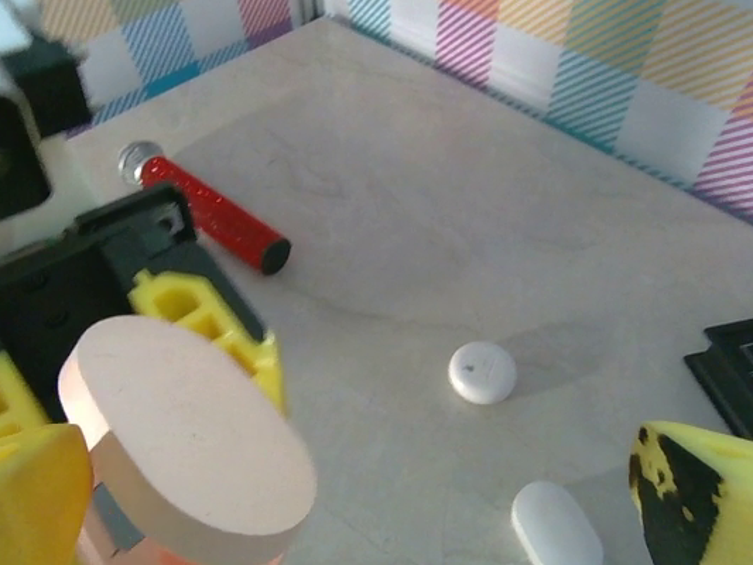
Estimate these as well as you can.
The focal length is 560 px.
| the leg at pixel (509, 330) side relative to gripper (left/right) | not in frame |
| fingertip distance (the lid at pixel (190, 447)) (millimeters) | 31 |
